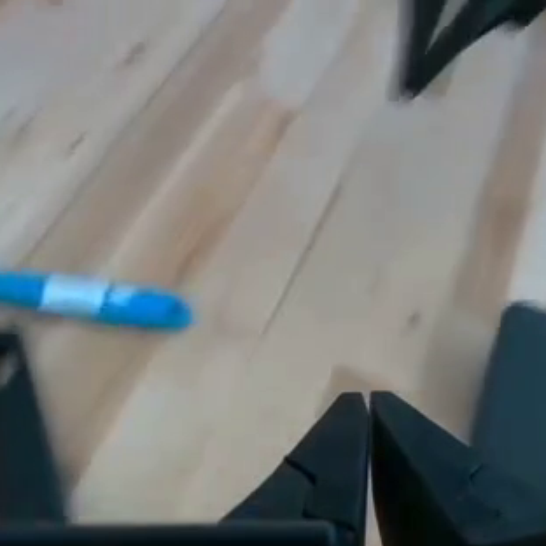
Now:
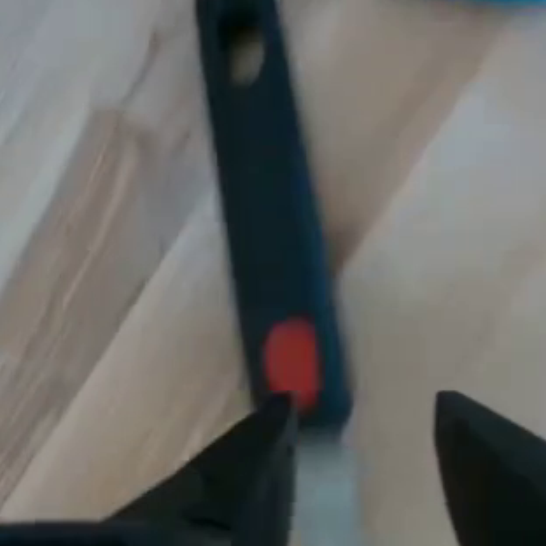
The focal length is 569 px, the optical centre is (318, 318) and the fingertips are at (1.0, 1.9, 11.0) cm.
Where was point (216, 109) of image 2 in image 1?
out of view
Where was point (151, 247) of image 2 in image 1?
out of view
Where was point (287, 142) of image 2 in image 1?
[31, 419]
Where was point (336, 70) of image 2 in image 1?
[61, 373]
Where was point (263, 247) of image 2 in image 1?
[17, 483]
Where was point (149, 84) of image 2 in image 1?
out of view
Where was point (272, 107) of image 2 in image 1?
[20, 401]
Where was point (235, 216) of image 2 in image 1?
out of view
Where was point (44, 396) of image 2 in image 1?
out of view
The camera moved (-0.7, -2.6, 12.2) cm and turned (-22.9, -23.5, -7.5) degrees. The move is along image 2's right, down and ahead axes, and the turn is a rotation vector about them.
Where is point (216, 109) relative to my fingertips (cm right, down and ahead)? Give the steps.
Match in image 1: out of view, so can't triangulate
Depth by eye ≈ 14.1 cm
Right of the camera = (x − centre x) × depth / focal length = (216 − 318) × 14.1 / 569 = -2.5 cm
Down from the camera = (y − centre y) × depth / focal length = (109 − 318) × 14.1 / 569 = -5.2 cm
Offset = (right, down, depth) − fingertips = (-2.5, -5.2, 14.1) − (1.0, 1.9, 11.0) = (-3.5, -7.1, 3.1) cm
Is that point where the fingertips would close? no
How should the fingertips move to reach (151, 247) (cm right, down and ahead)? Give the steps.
Match in image 1: out of view, so can't triangulate
Depth by eye ≈ 15.9 cm
Right of the camera = (x − centre x) × depth / focal length = (151 − 318) × 15.9 / 569 = -4.7 cm
Down from the camera = (y − centre y) × depth / focal length = (247 − 318) × 15.9 / 569 = -2.0 cm
Offset = (right, down, depth) − fingertips = (-4.7, -2.0, 15.9) − (1.0, 1.9, 11.0) = (-5.7, -3.9, 4.9) cm
Is that point where the fingertips would close? no
